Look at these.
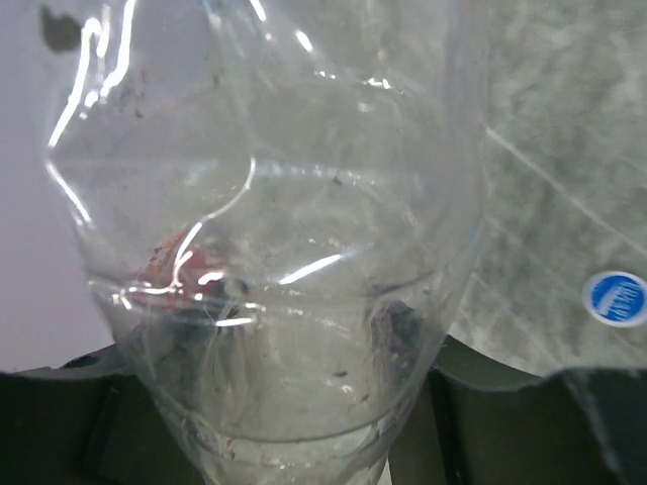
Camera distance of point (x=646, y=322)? 20.8 cm
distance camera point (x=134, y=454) 6.9 cm
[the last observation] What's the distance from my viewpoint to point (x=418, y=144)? 29.6 cm
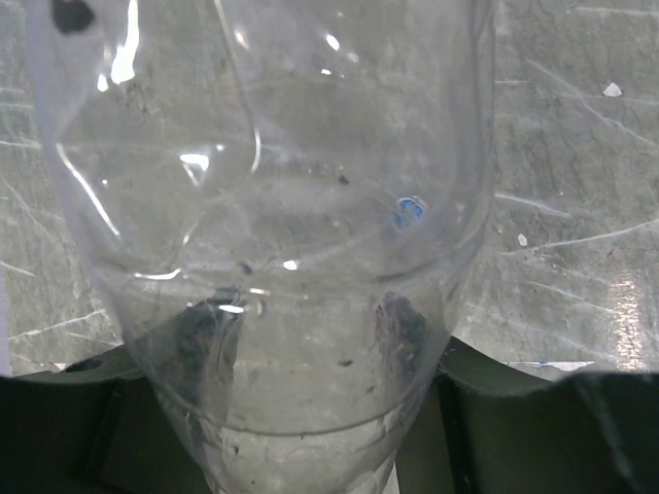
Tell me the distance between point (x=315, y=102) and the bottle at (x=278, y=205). 8.8 cm
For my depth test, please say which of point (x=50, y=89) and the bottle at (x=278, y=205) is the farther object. point (x=50, y=89)
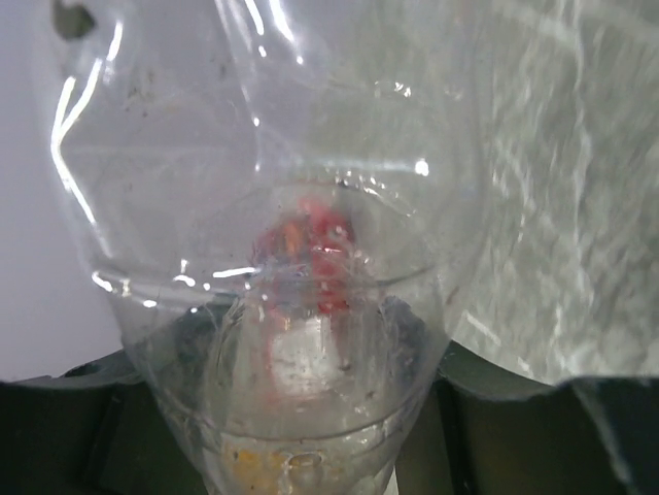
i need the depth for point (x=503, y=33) 30.4 cm
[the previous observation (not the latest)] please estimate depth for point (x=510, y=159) 27.3 cm
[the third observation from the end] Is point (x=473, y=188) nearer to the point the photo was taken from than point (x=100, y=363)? no
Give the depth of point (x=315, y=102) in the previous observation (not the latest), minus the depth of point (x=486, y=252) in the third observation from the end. 5.7 cm
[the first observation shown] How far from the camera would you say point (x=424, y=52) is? 30.2 cm
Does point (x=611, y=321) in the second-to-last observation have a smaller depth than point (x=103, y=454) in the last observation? no
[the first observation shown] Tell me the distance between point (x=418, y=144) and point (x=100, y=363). 26.7 cm
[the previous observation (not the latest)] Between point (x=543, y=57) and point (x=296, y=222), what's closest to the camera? point (x=543, y=57)
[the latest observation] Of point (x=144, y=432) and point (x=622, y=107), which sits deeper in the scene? point (x=622, y=107)
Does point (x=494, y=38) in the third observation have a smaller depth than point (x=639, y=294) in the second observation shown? no
